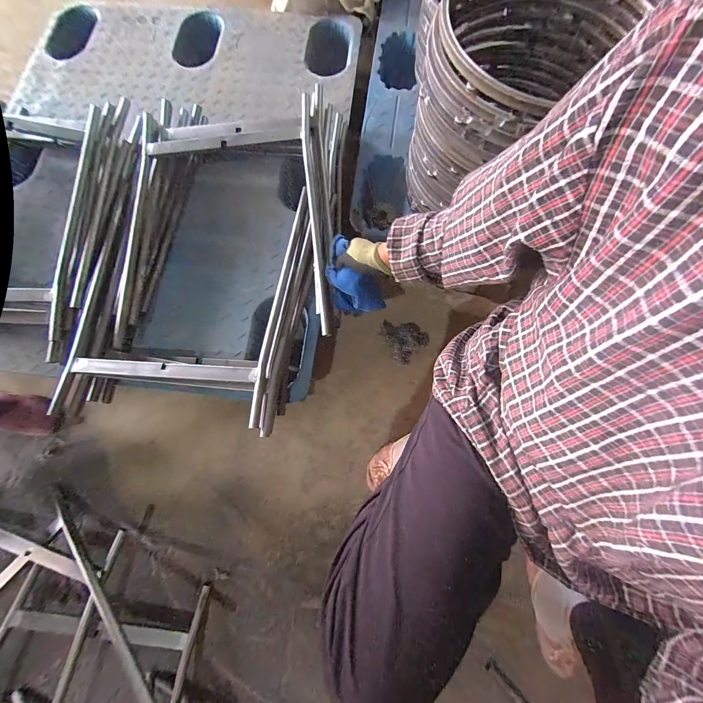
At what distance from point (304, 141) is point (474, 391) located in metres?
0.699

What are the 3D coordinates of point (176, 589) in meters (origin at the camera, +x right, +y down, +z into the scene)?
(-0.416, 0.566, 0.711)

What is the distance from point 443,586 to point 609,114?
0.438 meters

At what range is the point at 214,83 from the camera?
3.117 feet

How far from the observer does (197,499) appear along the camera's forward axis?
762mm

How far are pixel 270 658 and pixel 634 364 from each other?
0.931 metres

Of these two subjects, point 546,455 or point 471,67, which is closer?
point 546,455

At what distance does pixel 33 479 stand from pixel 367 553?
37.24 inches

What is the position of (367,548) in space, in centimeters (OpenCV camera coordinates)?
(2.0, 23.7, 35.9)

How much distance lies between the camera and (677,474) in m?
0.171

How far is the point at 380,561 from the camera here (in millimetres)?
353

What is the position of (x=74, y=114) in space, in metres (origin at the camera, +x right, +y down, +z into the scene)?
(-0.883, -0.755, 0.954)

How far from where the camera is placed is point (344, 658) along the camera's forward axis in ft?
0.984

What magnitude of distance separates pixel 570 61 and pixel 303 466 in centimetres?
112.8

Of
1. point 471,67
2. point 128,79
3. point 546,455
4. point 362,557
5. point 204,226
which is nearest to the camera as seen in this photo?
point 546,455

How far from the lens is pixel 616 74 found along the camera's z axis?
0.471 feet

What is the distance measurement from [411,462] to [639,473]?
227 mm

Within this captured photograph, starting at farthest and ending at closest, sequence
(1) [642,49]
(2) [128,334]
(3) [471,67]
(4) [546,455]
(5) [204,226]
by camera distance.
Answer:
(5) [204,226], (2) [128,334], (3) [471,67], (4) [546,455], (1) [642,49]

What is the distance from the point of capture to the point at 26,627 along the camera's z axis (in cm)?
65.1

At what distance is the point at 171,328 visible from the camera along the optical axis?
0.714m

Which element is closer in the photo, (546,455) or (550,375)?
(550,375)

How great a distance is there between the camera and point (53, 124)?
0.786 meters
